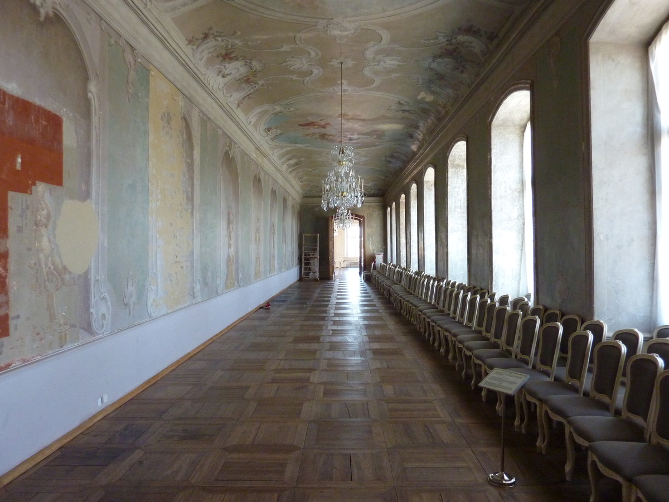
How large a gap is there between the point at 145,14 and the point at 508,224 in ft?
21.0

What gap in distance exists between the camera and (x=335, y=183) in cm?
1216

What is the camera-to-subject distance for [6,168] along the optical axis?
10.6ft

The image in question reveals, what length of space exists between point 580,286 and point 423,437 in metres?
2.62

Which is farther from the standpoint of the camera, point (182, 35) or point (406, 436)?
point (182, 35)

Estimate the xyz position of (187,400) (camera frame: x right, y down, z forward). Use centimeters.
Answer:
(-166, 168, 488)

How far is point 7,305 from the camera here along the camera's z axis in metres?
3.24

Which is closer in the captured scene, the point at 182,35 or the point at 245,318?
the point at 182,35

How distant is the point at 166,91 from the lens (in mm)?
6266

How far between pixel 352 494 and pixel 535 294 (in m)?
4.31

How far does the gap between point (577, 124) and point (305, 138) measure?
9939 mm

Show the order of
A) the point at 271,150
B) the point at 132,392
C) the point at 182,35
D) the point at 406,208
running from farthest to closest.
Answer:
the point at 406,208
the point at 271,150
the point at 182,35
the point at 132,392

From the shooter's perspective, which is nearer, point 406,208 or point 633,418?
point 633,418

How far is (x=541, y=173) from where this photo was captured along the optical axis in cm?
594

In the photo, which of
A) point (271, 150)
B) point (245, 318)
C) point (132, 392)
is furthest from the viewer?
point (271, 150)

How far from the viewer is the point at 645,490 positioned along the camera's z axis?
212 centimetres

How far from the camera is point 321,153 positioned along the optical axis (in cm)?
1608

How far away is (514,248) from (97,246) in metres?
6.47

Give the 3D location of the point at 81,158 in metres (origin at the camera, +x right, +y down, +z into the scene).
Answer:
(-2.43, -0.89, 4.15)

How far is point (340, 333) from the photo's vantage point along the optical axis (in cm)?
879

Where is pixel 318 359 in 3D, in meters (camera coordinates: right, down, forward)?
(-0.24, 1.67, 6.66)

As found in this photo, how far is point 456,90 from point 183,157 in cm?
566

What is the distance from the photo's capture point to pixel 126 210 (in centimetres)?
500
